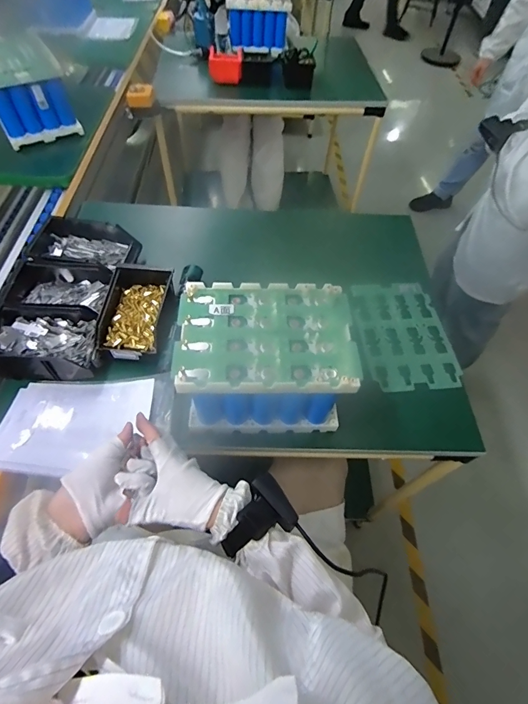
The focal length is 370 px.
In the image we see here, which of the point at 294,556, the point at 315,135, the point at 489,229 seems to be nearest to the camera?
the point at 294,556

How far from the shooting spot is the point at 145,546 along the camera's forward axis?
13.49 inches

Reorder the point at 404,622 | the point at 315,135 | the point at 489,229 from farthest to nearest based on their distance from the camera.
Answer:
the point at 315,135 → the point at 404,622 → the point at 489,229

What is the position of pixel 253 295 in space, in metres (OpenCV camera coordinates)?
(-0.016, -0.087, 0.562)

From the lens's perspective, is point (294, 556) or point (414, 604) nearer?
point (294, 556)

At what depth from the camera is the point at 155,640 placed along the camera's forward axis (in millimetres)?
264

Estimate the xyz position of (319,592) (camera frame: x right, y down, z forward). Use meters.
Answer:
(0.054, 0.234, 0.360)

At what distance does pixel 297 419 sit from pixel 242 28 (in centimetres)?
142.9

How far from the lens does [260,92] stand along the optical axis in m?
1.272

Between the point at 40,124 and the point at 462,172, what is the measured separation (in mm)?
1896

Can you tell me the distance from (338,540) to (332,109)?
1.285 metres

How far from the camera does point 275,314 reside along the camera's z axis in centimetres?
54.3

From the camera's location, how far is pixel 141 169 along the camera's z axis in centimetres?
153.1

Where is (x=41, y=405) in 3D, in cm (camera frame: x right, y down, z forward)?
(-35.7, 8.6, 59.4)

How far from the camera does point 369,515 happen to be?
40.84 inches

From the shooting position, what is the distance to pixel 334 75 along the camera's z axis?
1.474 m

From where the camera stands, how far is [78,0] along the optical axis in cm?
130.3

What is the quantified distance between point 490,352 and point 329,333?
2.038 meters

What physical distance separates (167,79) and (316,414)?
4.657 feet

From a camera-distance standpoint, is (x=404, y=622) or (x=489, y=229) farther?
(x=404, y=622)

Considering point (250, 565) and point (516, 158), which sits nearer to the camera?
point (250, 565)

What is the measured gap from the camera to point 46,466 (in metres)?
0.540

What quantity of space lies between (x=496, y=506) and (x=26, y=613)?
158.5 cm
